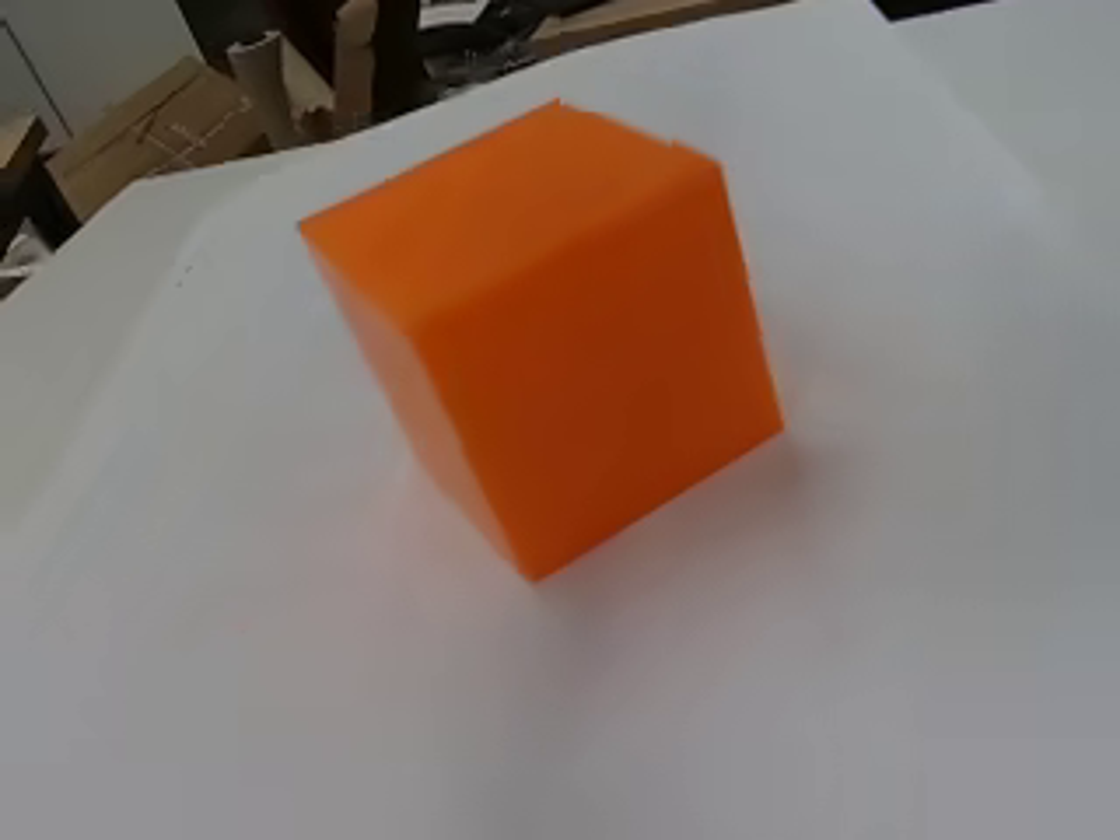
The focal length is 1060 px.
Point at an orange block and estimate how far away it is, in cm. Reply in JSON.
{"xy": [544, 292], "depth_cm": 13.8}
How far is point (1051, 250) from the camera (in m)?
0.370
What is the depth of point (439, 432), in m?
0.153
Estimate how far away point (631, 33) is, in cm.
111.4
